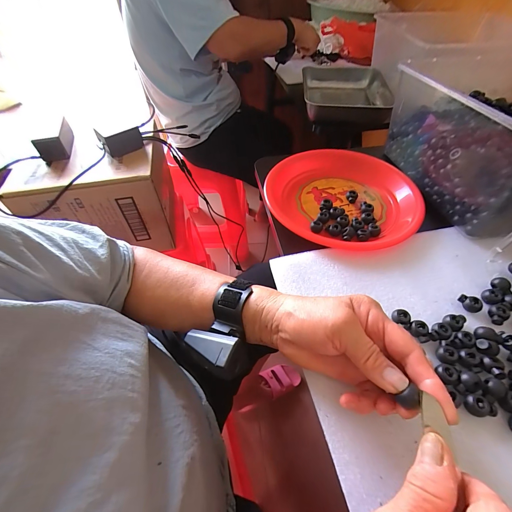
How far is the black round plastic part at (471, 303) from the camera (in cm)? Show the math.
Edges: (457, 301), (483, 306)
Physical span ~ 2.9 cm
Span in pixels = sqrt((483 - 457)**2 + (306 - 301)**2) = 26 px
Focal length ~ 270 px
Depth = focal length * physical span / span in pixels = 270 * 2.9 / 26 = 30.1 cm
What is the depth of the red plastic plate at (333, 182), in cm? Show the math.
Edges: (263, 186), (425, 213)
Physical span ~ 25.3 cm
Span in pixels = sqrt((425 - 263)**2 + (213 - 186)**2) = 164 px
Depth = focal length * physical span / span in pixels = 270 * 25.3 / 164 = 41.7 cm
